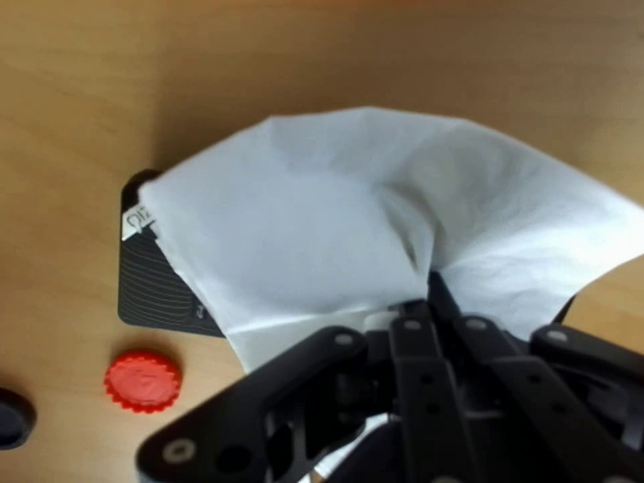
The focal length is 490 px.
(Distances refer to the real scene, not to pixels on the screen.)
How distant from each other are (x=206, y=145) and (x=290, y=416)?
10.8cm

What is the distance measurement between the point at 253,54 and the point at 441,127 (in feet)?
0.21

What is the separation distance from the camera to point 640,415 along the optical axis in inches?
3.98

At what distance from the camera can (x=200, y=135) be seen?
0.568ft

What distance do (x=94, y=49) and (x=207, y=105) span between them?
3.9 centimetres

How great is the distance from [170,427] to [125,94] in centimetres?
11.8

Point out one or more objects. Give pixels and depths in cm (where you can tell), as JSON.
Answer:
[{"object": "red disc", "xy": [143, 381], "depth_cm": 21.4}, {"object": "remote", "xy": [162, 282]}, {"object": "paper towel", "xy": [300, 222], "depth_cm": 15.7}]

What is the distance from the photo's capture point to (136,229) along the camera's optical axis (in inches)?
7.08

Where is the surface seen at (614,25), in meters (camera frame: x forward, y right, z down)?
(0.160, 0.096, -0.071)

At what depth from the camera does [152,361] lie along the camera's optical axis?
21.0 cm

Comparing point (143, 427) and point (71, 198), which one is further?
point (143, 427)

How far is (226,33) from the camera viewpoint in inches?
6.24

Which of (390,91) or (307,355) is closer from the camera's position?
(307,355)

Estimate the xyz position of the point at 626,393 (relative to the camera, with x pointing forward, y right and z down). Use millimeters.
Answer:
(103, 65, 32)

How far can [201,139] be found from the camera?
17.4cm

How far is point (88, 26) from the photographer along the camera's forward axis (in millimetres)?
157

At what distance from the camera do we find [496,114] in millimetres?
172
